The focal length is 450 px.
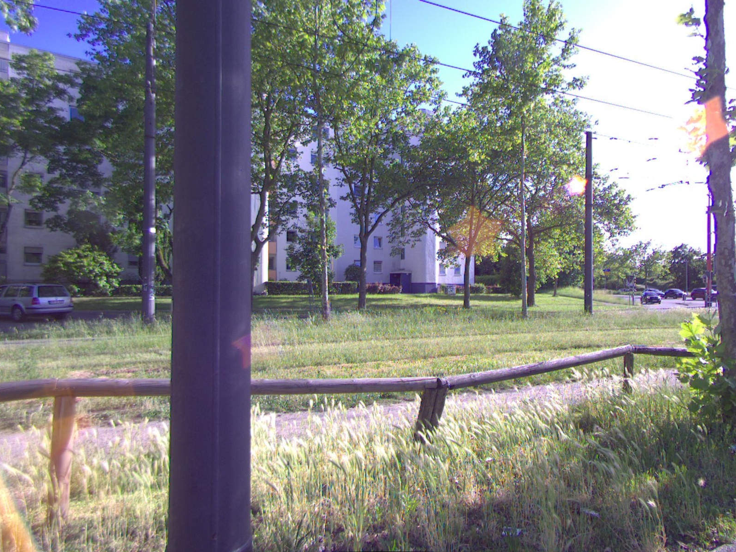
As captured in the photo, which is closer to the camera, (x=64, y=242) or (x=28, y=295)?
(x=28, y=295)

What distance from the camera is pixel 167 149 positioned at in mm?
1825

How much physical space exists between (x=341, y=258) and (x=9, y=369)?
44019mm

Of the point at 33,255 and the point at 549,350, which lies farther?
the point at 33,255

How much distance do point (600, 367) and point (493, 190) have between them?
97.2ft

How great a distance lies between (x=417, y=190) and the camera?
30.5 metres

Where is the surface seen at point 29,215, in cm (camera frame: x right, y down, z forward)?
(-2610, -445, 3647)

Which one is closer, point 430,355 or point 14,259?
point 430,355

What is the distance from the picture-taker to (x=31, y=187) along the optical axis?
30.5m

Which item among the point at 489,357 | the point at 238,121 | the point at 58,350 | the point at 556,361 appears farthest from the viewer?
the point at 58,350

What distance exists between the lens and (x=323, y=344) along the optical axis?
9.21m

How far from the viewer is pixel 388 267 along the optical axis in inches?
2122

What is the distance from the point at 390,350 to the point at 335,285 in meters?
35.9

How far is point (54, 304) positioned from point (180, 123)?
20.5 metres

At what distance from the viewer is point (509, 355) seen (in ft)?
27.8

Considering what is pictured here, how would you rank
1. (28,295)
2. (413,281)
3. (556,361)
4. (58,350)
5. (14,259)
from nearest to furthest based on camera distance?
(556,361) < (58,350) < (28,295) < (14,259) < (413,281)

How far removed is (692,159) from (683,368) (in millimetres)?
2073

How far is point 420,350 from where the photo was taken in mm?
9013

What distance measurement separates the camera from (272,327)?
38.1ft

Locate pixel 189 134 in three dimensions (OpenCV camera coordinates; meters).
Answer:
(-0.70, -0.54, 1.82)

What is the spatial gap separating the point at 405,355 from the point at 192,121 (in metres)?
7.27

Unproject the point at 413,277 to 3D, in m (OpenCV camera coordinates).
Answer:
(5.29, 0.12, 51.96)

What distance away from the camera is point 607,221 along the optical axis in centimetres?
3457
